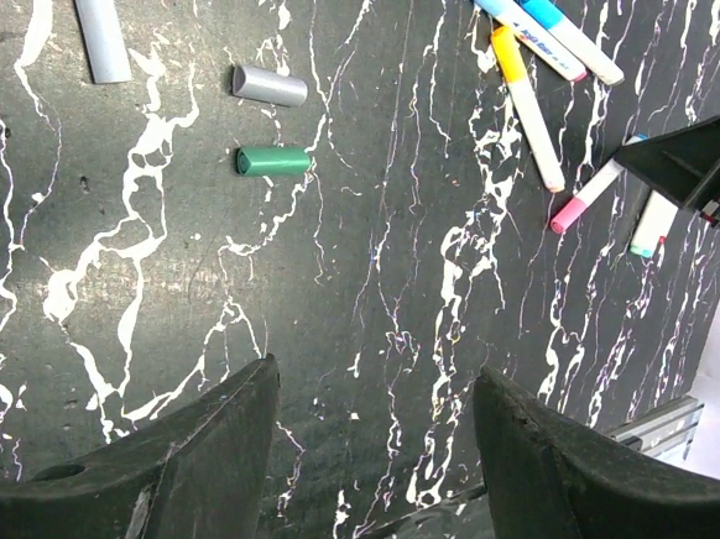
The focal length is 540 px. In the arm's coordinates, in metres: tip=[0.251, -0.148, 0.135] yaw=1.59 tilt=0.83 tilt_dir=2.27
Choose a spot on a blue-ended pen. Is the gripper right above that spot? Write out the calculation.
Blue-ended pen: at (526, 33)
Going straight down, the gripper lands at: (197, 263)
Offset right in the picture ≈ 0.205 m
Offset up in the picture ≈ 0.100 m
Picture right, in the arm's axes = (cos(yaw), sin(yaw)) = (cos(1.59), sin(1.59)) = (-0.019, 1.000)
Picture up, in the arm's axes = (-sin(yaw), cos(yaw)) = (-1.000, -0.019)
Move = offset right · picture right + offset up · picture up = 0.205 · (-0.019, 1.000) + 0.100 · (-1.000, -0.019) = (-0.104, 0.203) m
Goal = tip + move = (0.251, -0.148) + (-0.104, 0.203) = (0.147, 0.055) m
Length of the move = √((-0.104)² + 0.203²) = 0.228 m
Lined up (within 0.02 m)? 0.228 ≥ 0.02, so no
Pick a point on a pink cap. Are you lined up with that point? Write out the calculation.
Pink cap: at (573, 209)
Going straight down, the gripper lands at: (197, 263)
Offset right in the picture ≈ 0.282 m
Offset up in the picture ≈ -0.015 m (measured parallel to the ground, though from here the point appears above the landing spot)
Picture right, in the arm's axes = (cos(yaw), sin(yaw)) = (cos(1.59), sin(1.59)) = (-0.019, 1.000)
Picture up, in the arm's axes = (-sin(yaw), cos(yaw)) = (-1.000, -0.019)
Move = offset right · picture right + offset up · picture up = 0.282 · (-0.019, 1.000) + (-0.015) · (-1.000, -0.019) = (0.010, 0.282) m
Goal = tip + move = (0.251, -0.148) + (0.010, 0.282) = (0.261, 0.134) m
Length of the move = √(0.010² + 0.282²) = 0.282 m
Lined up (within 0.02 m)? 0.282 ≥ 0.02, so no
